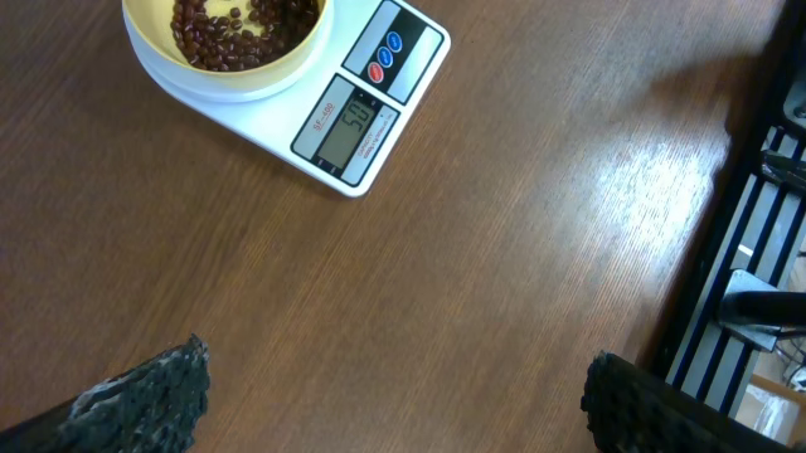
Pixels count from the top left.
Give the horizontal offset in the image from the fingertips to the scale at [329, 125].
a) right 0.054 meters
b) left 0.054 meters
b
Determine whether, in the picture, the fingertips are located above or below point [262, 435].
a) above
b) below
a
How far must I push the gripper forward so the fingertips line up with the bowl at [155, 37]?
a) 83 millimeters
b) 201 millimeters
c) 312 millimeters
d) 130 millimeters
b
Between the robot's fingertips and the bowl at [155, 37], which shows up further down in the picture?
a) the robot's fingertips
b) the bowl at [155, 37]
a
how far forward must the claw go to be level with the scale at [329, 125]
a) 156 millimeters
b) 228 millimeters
b
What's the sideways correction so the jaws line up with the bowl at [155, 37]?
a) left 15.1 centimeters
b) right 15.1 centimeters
a
